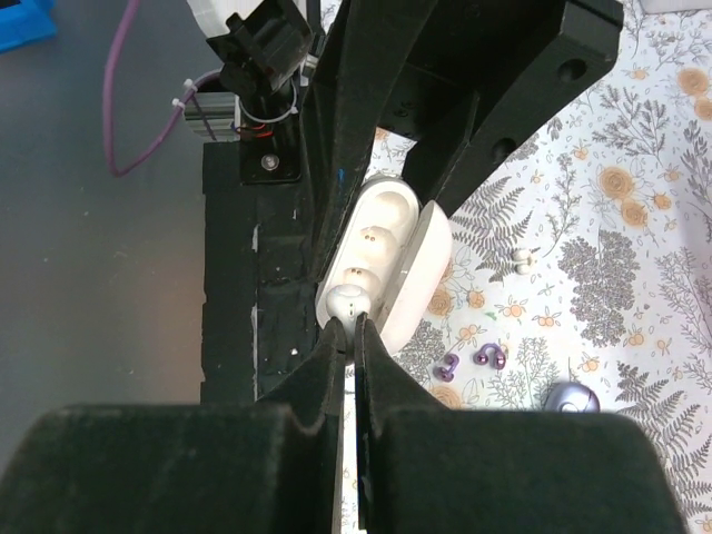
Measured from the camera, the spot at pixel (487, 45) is 5.6 in away.
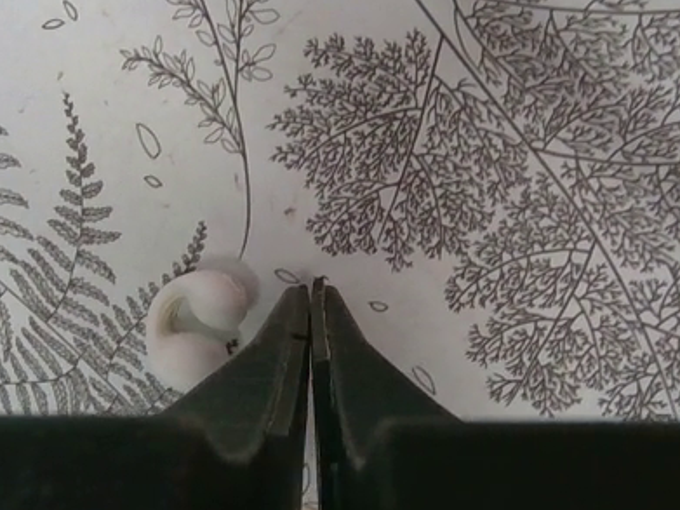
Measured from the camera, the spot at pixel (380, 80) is 5.5 in away.
